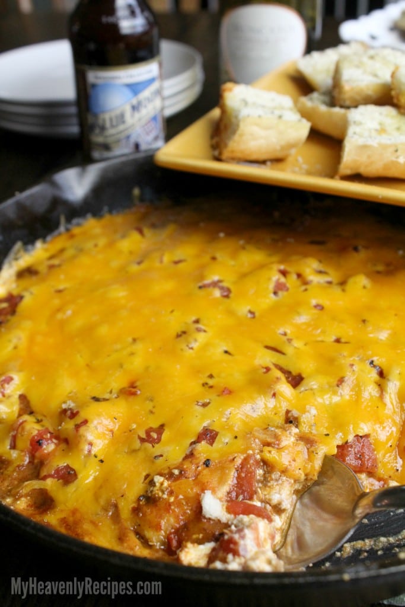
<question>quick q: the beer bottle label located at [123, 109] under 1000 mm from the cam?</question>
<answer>Yes.</answer>
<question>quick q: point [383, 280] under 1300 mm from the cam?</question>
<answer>Yes.</answer>
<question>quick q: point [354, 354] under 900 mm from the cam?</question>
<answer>Yes.</answer>
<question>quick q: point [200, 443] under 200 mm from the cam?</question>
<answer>No.</answer>
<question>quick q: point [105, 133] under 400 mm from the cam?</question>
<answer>No.</answer>
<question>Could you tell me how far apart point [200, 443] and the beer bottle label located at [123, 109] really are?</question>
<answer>Around 31 cm, point to point.</answer>
